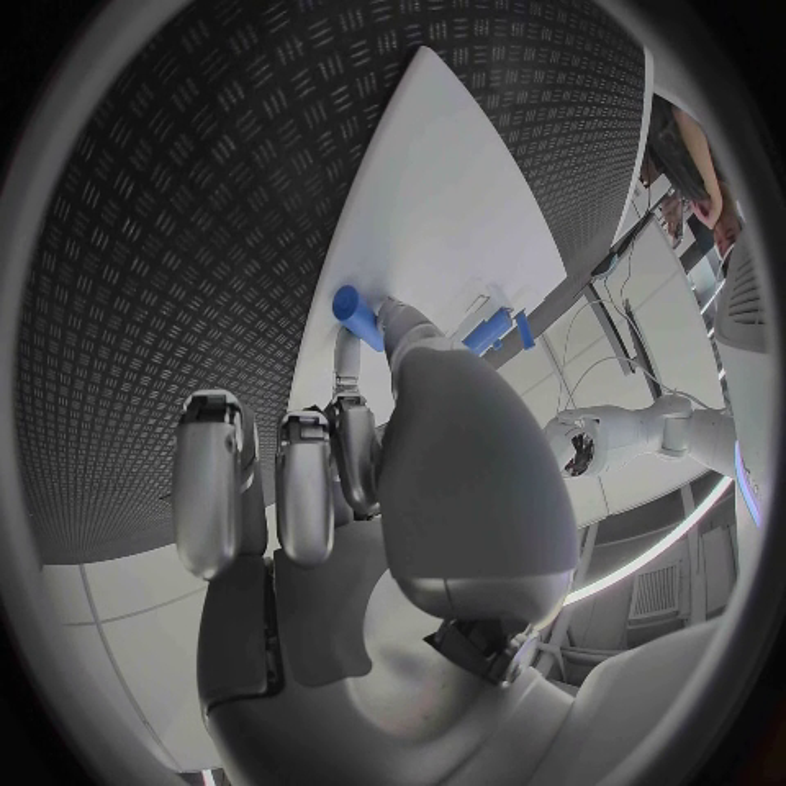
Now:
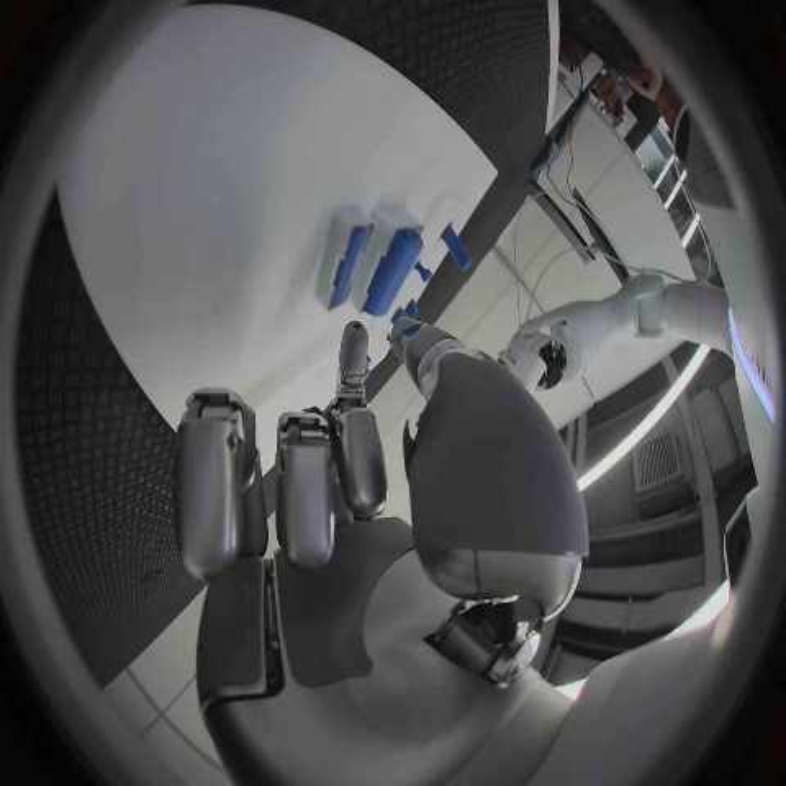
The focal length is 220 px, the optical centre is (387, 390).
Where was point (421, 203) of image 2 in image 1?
[512, 291]
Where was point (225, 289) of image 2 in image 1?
[396, 298]
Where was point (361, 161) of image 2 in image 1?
[496, 255]
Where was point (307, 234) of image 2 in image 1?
[449, 288]
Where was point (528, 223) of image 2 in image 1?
[580, 325]
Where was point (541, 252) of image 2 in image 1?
[585, 353]
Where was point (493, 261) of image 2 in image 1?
[539, 348]
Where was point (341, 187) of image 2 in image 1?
[479, 267]
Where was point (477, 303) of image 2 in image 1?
[516, 384]
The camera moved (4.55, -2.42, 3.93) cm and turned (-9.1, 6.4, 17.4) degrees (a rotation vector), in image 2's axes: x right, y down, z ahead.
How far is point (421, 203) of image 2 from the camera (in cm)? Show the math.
Same point in image 1: (512, 291)
Lens distortion: too large to triangulate
Depth ≈ 15.5 cm
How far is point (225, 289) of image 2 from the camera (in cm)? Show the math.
Same point in image 1: (396, 298)
Lens distortion: too large to triangulate
Depth ≈ 7.5 cm
